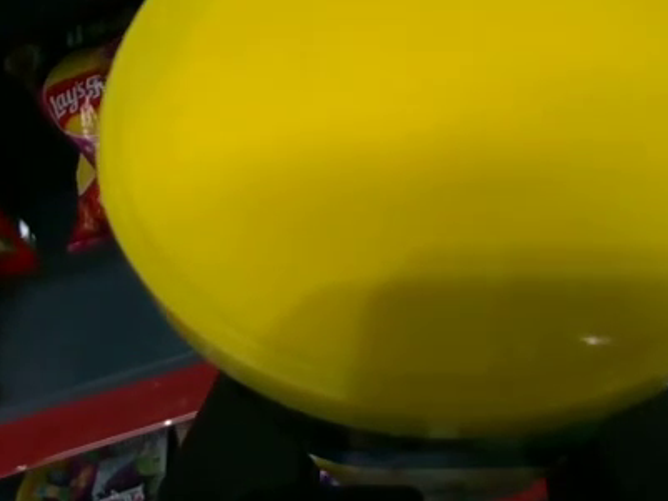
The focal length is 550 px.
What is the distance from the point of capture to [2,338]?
462 millimetres

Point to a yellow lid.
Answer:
[455,178]

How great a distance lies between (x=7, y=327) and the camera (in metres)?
0.472

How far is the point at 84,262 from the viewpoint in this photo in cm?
52.1

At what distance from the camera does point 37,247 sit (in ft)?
1.793

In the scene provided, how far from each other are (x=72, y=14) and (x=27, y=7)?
0.038m

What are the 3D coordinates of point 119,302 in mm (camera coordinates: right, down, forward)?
(-178, 44, 465)

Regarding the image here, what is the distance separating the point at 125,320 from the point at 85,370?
49 millimetres

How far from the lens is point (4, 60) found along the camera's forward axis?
1.702 feet

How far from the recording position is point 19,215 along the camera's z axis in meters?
0.575

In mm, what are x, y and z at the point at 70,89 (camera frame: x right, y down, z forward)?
(-225, -139, 481)

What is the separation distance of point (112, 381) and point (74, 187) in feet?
0.879

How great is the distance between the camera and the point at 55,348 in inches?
17.29

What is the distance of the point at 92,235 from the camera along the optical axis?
1.735 feet

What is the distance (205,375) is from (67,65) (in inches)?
11.95
